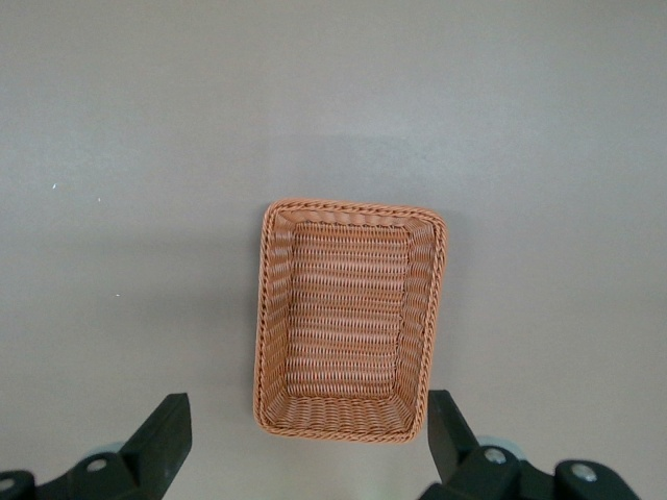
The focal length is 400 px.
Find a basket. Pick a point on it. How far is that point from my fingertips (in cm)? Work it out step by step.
Where the fingertips would meet: at (309, 398), depth: about 16.4 cm
Basket: at (350, 271), depth: about 59.8 cm
Forward = object depth - fingertip depth = 59.8 - 16.4 = 43.4 cm
Right of the fingertips: about 3.2 cm
Down from the fingertips: about -3.1 cm
Distance = sqrt(forward^2 + right^2 + down^2) = sqrt(43.4^2 + 3.2^2 + (-3.1)^2) = 43.6 cm
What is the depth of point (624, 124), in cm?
56.6
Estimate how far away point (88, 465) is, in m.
0.10
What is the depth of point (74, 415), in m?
0.64
